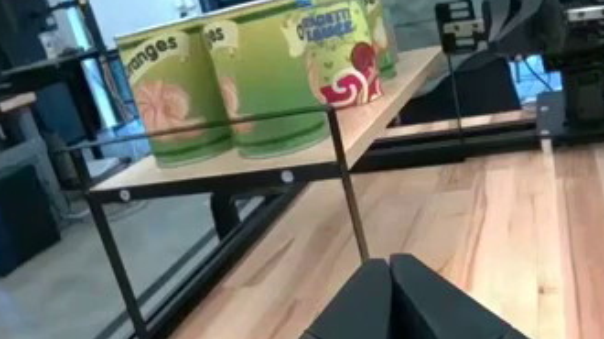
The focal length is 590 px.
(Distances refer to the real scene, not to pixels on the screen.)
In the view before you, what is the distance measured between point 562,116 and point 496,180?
15.3 centimetres

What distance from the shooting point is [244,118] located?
0.393 metres

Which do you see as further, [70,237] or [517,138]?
[70,237]

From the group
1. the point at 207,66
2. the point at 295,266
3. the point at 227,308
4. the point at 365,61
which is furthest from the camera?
the point at 295,266

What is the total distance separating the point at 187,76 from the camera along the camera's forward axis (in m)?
0.419

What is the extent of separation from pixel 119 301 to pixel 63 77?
2133mm

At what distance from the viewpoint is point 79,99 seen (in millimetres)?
4180

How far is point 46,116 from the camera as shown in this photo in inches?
158.93

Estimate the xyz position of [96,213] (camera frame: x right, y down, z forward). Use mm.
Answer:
(-151, 32, 442)

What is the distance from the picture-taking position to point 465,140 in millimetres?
753

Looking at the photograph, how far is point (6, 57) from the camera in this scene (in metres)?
3.937

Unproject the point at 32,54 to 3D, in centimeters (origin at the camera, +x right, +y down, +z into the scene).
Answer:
(-182.2, -77.9, 409.3)

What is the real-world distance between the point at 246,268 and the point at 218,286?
1.48 inches

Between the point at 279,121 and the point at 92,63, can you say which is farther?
the point at 92,63

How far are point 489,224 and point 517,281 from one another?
11.0 centimetres

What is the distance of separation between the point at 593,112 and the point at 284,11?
0.465 metres

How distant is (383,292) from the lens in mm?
87

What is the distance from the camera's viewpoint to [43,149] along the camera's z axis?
3.527m

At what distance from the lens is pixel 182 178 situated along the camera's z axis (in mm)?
403

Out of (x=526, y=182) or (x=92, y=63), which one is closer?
(x=526, y=182)

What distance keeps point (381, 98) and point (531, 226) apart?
18.5 cm

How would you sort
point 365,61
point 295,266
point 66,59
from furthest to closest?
point 66,59, point 295,266, point 365,61

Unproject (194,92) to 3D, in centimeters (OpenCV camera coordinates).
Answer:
(-7.5, -5.4, 42.1)
